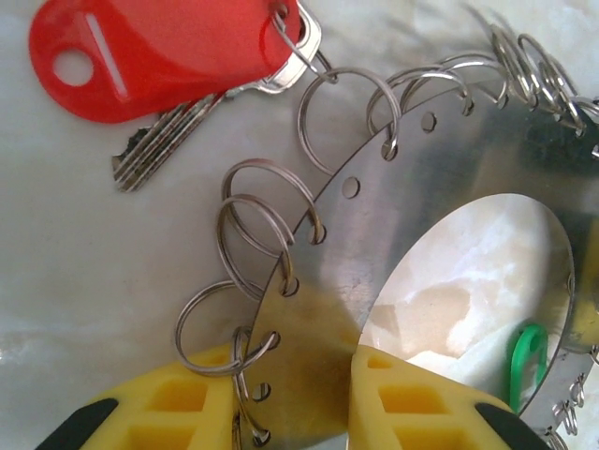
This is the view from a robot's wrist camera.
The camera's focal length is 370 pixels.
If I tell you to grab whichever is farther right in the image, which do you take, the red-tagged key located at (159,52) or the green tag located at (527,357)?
The green tag

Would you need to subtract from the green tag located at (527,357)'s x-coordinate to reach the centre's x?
Yes

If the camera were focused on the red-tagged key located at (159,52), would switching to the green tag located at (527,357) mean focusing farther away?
Yes

